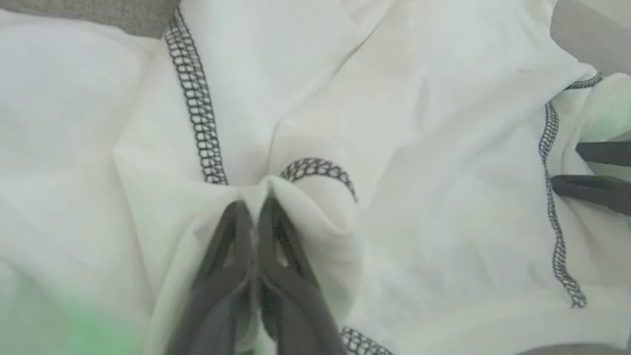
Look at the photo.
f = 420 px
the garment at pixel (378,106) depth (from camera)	207 mm
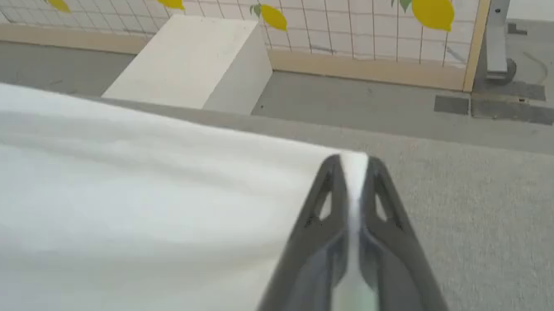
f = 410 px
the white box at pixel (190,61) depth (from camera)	852 mm
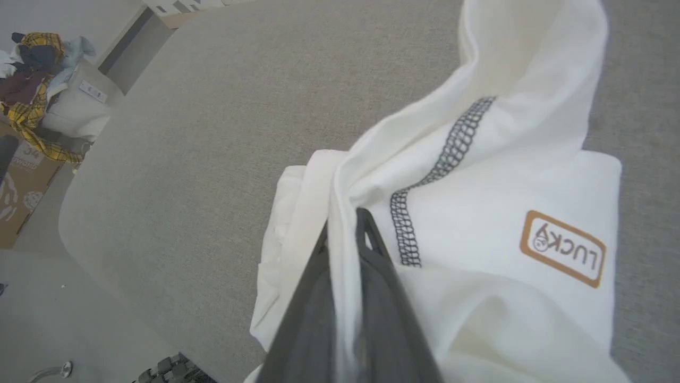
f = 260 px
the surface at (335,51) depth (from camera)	264 mm
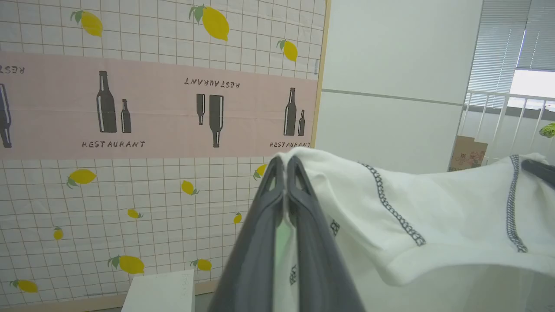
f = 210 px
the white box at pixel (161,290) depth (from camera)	748 mm
